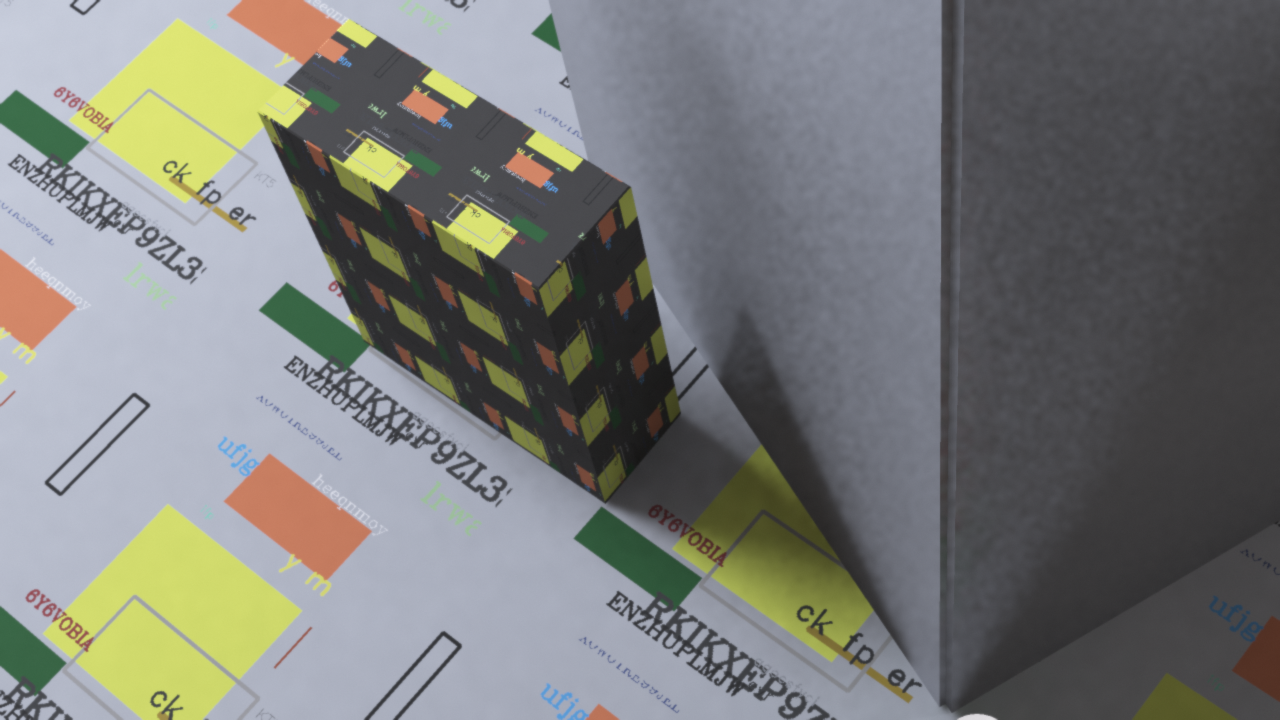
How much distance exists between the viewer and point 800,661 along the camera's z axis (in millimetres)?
1072

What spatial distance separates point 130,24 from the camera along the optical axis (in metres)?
1.328

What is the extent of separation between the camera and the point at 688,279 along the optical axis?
1.091 meters

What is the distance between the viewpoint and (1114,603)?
1046 millimetres

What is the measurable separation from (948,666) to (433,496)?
0.297 m

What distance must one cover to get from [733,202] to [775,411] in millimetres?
170

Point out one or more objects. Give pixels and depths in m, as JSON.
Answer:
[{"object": "box", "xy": [480, 255], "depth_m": 0.954}]

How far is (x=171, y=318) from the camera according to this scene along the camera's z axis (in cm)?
121.7

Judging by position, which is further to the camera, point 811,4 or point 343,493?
point 343,493

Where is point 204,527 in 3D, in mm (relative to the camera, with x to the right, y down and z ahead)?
(-233, 90, 1149)

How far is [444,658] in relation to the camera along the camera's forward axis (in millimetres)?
1096

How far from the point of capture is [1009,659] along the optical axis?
3.380ft

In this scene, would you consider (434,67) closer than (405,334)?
No

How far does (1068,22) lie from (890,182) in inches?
4.21

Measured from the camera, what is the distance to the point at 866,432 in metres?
0.904

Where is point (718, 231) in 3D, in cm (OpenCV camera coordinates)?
(3.5, -5.8, 97.2)

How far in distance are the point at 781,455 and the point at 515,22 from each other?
35.0 centimetres

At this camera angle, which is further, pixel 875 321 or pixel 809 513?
pixel 809 513
